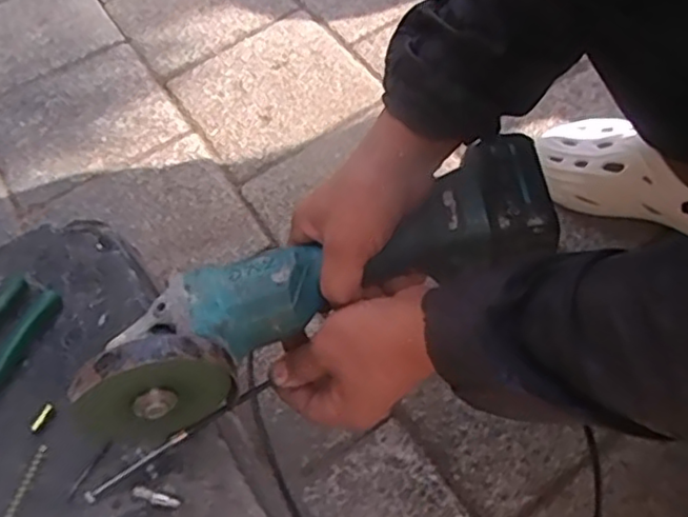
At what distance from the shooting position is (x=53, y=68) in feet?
3.466

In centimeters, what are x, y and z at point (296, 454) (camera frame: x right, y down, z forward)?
(-4.5, 18.8, 69.4)

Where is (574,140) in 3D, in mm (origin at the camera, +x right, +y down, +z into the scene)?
(266, -136, 769)

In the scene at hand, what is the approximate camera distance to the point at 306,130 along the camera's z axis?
0.915 m

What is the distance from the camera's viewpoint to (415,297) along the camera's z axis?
46.6 cm

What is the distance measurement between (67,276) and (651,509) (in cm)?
55.2

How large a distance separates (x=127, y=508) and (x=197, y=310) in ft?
0.492

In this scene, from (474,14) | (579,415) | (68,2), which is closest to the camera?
(579,415)

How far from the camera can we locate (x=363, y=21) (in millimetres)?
1014

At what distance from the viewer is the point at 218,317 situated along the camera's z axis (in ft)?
1.563

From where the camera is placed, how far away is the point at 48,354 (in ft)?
1.911

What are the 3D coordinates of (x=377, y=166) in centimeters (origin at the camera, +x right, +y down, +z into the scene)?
(2.4, -6.5, 47.9)

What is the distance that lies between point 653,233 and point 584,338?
0.472 metres

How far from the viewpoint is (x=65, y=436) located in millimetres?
538

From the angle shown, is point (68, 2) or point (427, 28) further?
point (68, 2)

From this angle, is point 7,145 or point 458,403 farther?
point 7,145

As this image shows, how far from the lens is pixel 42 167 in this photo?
94.0 cm

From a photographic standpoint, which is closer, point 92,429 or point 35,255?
point 92,429

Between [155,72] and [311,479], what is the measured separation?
2.133 feet

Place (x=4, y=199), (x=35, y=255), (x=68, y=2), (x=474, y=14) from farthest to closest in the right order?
(x=68, y=2)
(x=4, y=199)
(x=35, y=255)
(x=474, y=14)

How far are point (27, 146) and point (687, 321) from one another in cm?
91.6

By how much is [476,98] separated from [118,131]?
0.654 metres

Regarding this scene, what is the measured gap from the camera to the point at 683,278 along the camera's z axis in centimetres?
30.9
